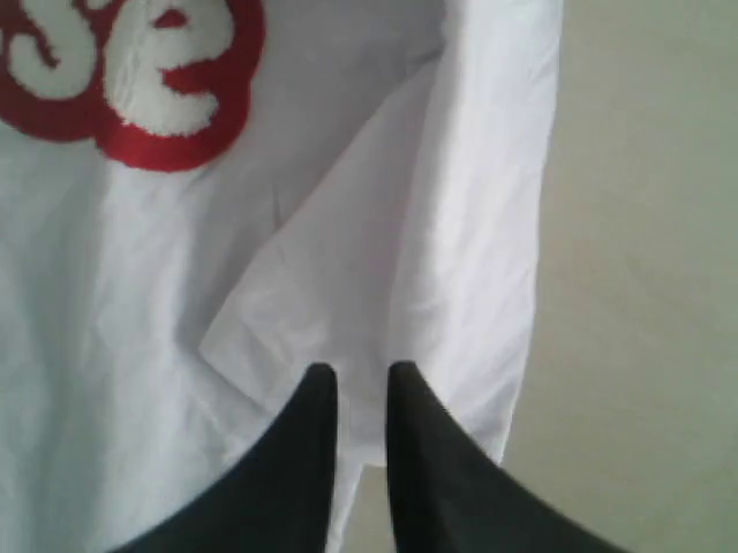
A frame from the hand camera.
Q: Please estimate how far the T-shirt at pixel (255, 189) lies ahead of the gripper tips along its pointing axis.
[a] 53 millimeters
[b] 88 millimeters
A: [b]
Q: How far left or right should I steer the arm to line up with the T-shirt?
[a] 37 millimeters to the right
[b] 37 millimeters to the left
A: [b]
Q: To aim at the T-shirt, must I shift up or down in what my camera sees?
[a] up
[b] down
A: [a]
